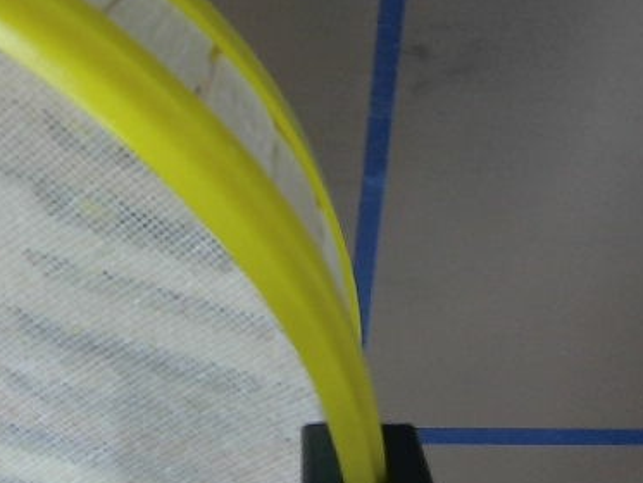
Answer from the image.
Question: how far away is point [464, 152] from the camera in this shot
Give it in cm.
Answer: About 33.5 cm.

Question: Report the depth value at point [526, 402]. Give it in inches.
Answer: 15.7 in from the camera.

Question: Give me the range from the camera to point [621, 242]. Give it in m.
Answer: Roughly 0.362 m from the viewpoint.

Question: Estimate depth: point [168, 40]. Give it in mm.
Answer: 119 mm, roughly.

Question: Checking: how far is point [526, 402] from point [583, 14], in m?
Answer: Estimated: 0.190 m.

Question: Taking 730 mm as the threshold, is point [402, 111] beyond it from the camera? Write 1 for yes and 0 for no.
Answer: 0

